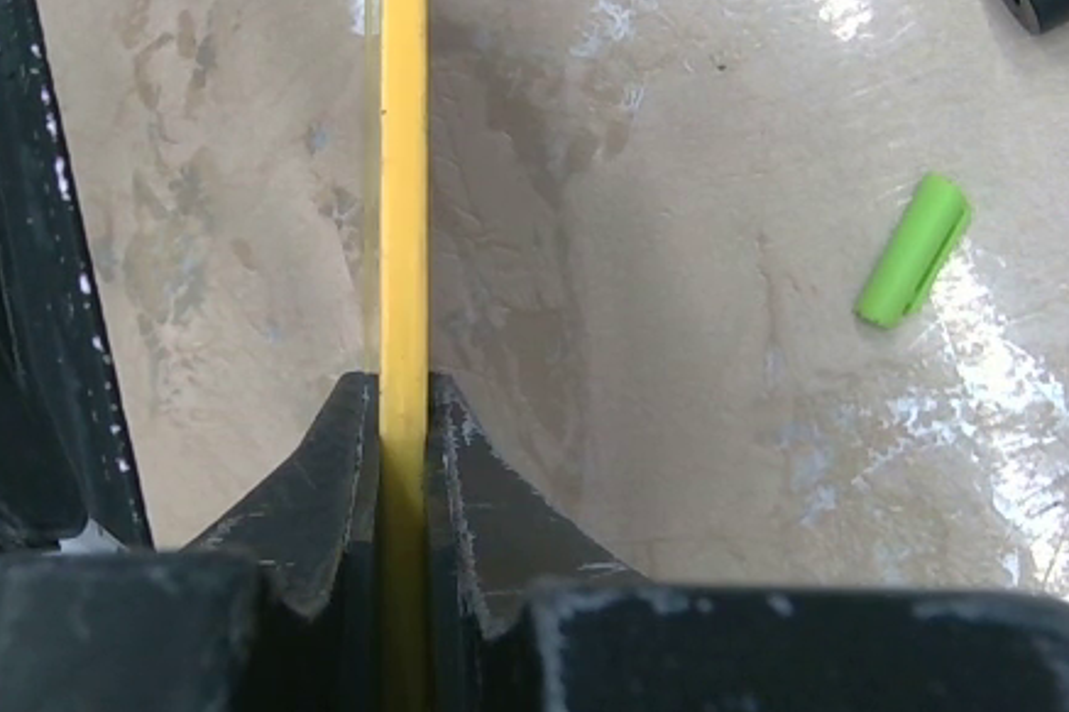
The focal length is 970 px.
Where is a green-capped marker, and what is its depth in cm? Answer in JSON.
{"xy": [935, 221], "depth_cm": 25.1}
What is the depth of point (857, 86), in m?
0.269
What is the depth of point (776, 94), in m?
0.278
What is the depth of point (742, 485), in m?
0.274
